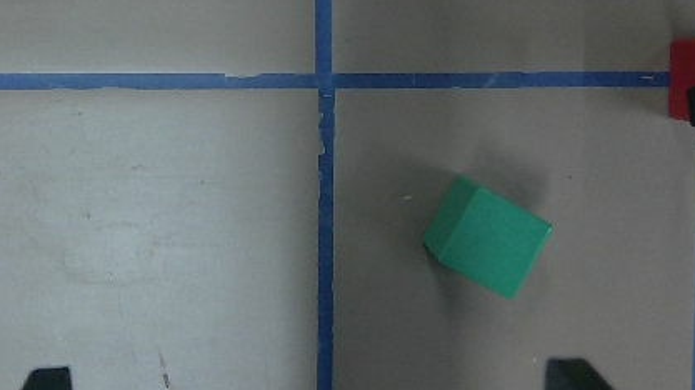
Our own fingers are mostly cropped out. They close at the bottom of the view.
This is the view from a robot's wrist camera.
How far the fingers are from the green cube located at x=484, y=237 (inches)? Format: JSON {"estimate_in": 12.0}
